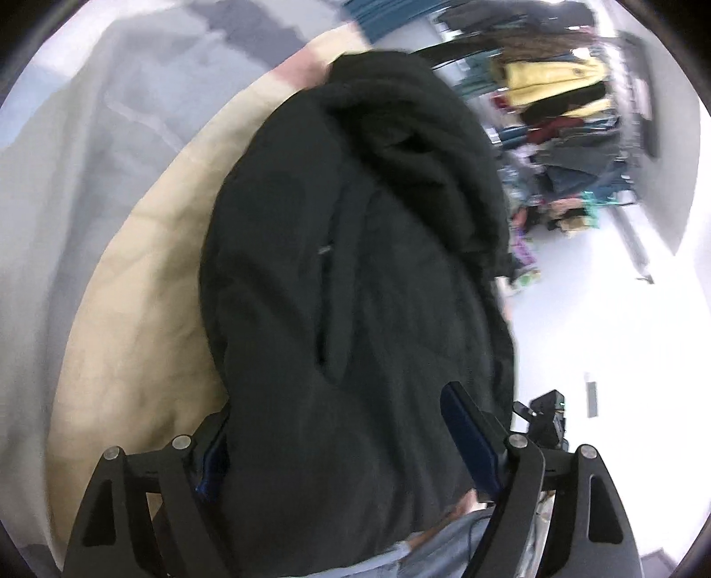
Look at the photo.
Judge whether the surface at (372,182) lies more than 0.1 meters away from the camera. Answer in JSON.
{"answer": true}
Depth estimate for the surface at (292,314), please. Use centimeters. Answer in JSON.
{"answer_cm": 12.0}
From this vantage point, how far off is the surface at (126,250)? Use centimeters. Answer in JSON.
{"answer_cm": 9.9}
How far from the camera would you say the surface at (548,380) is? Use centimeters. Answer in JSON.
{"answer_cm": 155.7}
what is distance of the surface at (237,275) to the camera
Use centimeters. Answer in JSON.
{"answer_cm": 11.3}
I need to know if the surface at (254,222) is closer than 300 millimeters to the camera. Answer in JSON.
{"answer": true}
